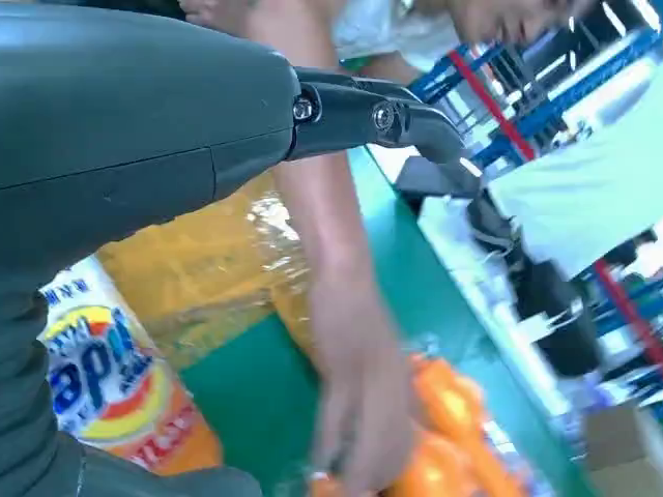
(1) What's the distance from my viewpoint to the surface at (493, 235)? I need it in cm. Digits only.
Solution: 99.5
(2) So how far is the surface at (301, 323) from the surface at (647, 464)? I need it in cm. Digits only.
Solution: 63.1
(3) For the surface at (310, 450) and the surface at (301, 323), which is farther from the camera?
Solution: surface at (301, 323)
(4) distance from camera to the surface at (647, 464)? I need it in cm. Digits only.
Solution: 65.7
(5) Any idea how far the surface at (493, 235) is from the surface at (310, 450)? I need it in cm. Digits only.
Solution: 78.3
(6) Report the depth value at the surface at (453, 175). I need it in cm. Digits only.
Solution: 83.3
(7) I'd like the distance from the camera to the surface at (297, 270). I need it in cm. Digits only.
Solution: 44.8
